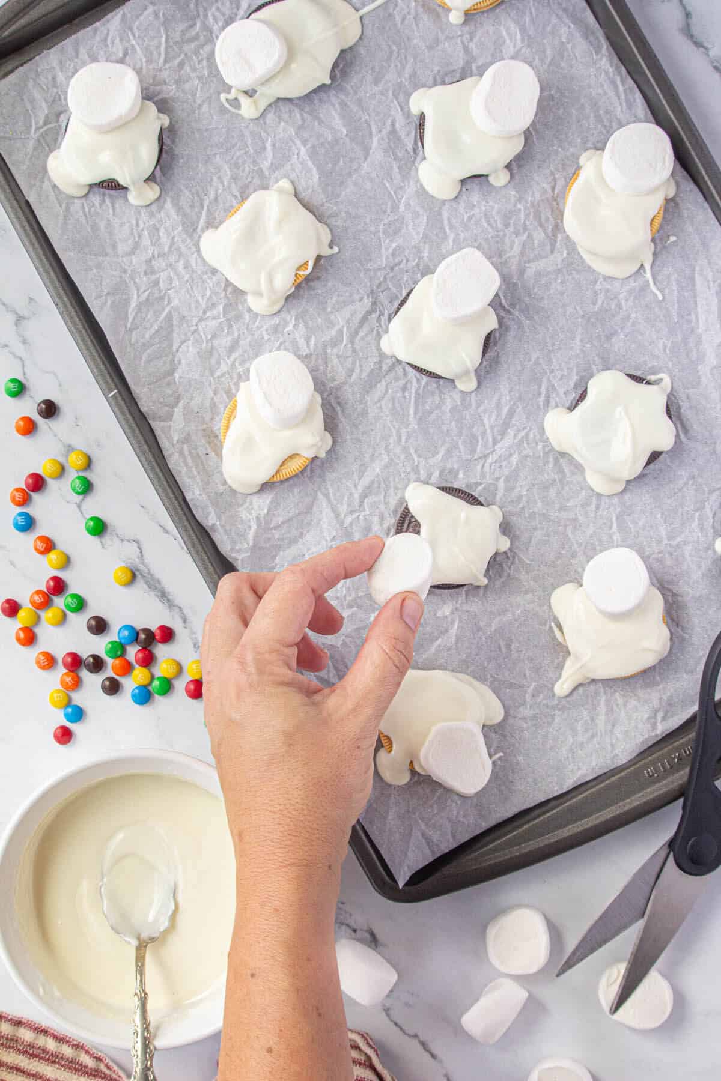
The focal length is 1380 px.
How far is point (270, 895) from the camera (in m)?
0.477
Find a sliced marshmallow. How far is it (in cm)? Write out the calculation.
Position in the image: (505, 98)
Opposite edges: (489, 134), (522, 60)
Span in pixels = sqrt((522 - 489)^2 + (134 - 60)^2) = 81 px
Real span ≈ 3.3 cm
Distance = focal length * real span / span in pixels = 1380 * 3.3 / 81 = 56.2 cm
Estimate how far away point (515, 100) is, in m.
0.562
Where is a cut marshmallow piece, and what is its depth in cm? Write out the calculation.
Position in the image: (281, 389)
Opposite edges: (274, 352), (289, 427)
Span in pixels = sqrt((289 - 274)^2 + (427 - 352)^2) = 76 px
Real span ≈ 3.1 cm
Distance = focal length * real span / span in pixels = 1380 * 3.1 / 76 = 56.3 cm
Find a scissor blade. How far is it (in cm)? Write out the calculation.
Position in the image: (658, 923)
Opposite edges: (615, 1012), (684, 874)
Span in pixels = sqrt((684 - 615)^2 + (1012 - 874)^2) = 154 px
Real span ≈ 6.3 cm
Distance = focal length * real span / span in pixels = 1380 * 6.3 / 154 = 56.5 cm
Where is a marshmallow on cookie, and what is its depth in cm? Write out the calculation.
Position in the image: (622, 201)
Opposite edges: (602, 272), (641, 124)
Span in pixels = sqrt((641 - 602)^2 + (272 - 124)^2) = 153 px
Real span ≈ 6.4 cm
Distance = focal length * real span / span in pixels = 1380 * 6.4 / 153 = 57.7 cm
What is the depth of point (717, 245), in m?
0.575
